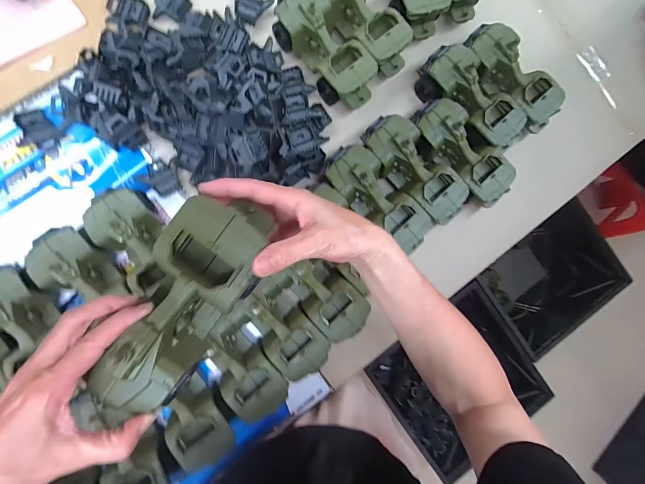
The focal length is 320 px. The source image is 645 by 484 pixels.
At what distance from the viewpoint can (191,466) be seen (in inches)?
16.60

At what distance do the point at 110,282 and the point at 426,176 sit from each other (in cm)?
48.8

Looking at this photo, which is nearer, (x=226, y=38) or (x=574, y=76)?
(x=226, y=38)

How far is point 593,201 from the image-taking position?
4.166 feet

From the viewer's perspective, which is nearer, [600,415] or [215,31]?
[215,31]

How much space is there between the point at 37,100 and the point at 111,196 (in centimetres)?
21.3

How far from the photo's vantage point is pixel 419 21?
51.9cm

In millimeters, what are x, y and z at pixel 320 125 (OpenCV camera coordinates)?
(-4, -192, 524)

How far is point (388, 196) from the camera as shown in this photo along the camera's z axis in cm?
50.8

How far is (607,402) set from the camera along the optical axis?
1.25 meters

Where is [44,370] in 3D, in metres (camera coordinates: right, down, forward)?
(-0.186, 0.086, 0.212)

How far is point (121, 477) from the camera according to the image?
413mm

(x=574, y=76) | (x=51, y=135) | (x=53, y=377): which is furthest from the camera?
(x=574, y=76)

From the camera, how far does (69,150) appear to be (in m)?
0.49

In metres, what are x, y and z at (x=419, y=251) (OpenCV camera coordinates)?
(0.241, 0.023, 0.789)

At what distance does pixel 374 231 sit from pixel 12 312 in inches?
18.78

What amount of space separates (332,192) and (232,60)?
0.25 meters

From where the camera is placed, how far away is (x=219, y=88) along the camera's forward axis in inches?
18.79

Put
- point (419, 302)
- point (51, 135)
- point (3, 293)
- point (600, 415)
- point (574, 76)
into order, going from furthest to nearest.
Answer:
point (600, 415), point (574, 76), point (51, 135), point (3, 293), point (419, 302)

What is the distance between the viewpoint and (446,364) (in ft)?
0.99

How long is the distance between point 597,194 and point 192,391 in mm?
1538

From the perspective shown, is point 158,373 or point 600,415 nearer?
point 158,373

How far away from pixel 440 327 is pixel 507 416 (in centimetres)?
8.9
